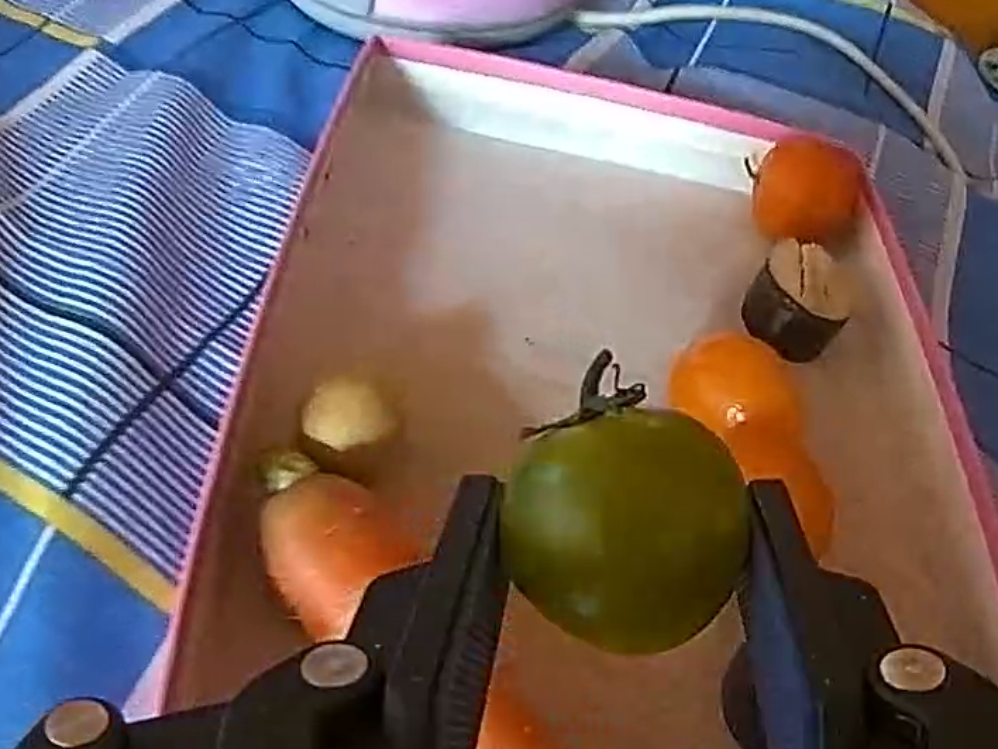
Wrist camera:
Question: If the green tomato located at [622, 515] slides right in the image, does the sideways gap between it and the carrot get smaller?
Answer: no

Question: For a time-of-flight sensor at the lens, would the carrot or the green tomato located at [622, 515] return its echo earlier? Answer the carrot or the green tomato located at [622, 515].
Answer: the green tomato

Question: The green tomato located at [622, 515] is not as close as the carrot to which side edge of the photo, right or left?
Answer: left

